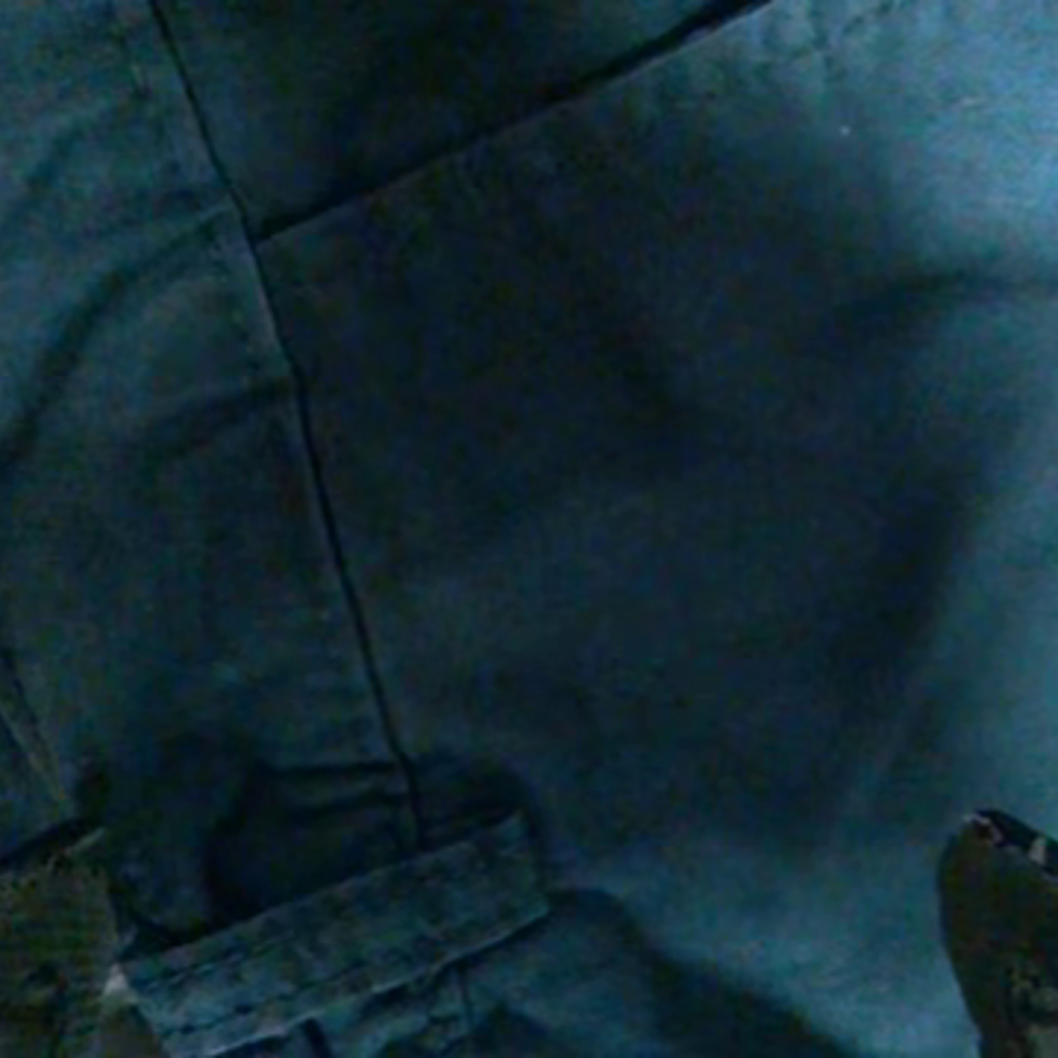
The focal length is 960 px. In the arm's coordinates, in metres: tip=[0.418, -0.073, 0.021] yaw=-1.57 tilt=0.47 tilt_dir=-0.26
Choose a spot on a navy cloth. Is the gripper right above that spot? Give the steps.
Navy cloth: at (709, 430)
Going straight down, the gripper lands at: (499, 784)
Gap right in the image ~ 0.027 m
Gap up in the image ~ 0.047 m
Image right, in the arm's axes = (cos(yaw), sin(yaw)) = (cos(-1.57), sin(-1.57)) = (0.001, -1.000)
Image up, in the arm's axes = (-sin(yaw), cos(yaw)) = (1.000, 0.001)
Move = gap right * image right + gap up * image up = 0.027 * (0.001, -1.000) + 0.047 * (1.000, 0.001) = (0.047, -0.027) m
New position = tip + move = (0.418, -0.073) + (0.047, -0.027) = (0.465, -0.100) m
Distance to move = sqrt(0.047**2 + (-0.027)**2) = 0.054 m
Lined up (within 0.02 m)? 0.054 >= 0.02, so no
